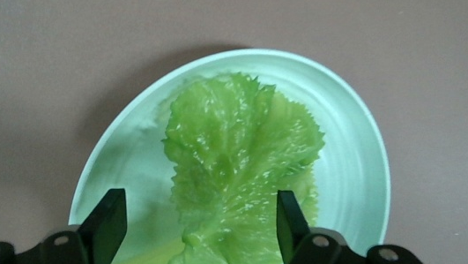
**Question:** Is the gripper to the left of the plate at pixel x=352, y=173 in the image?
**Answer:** Yes.

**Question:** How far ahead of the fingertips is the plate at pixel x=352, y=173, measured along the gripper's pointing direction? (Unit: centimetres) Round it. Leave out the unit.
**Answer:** 6

